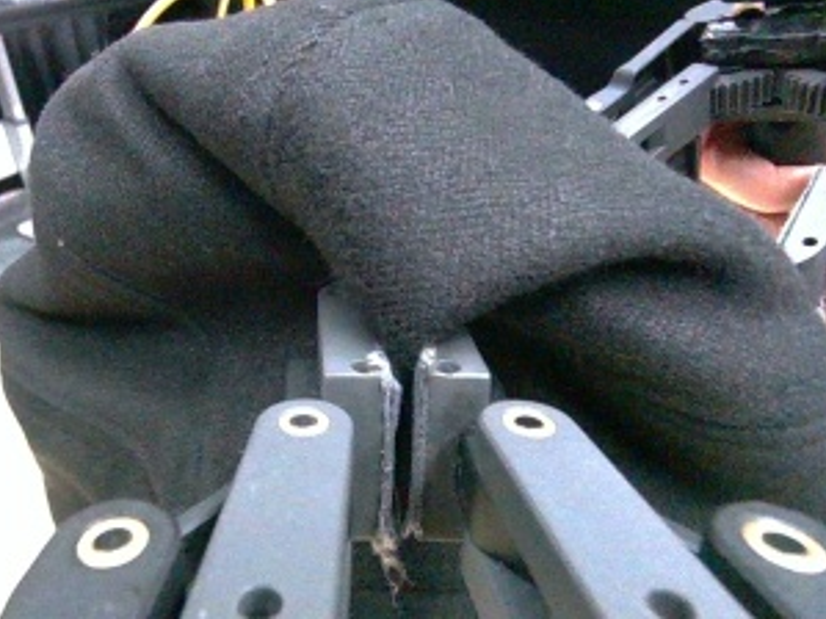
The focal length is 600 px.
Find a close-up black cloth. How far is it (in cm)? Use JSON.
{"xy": [291, 147], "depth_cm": 8.9}
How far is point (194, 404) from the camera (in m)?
0.128
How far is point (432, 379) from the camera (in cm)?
8.0
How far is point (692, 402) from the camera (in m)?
0.082
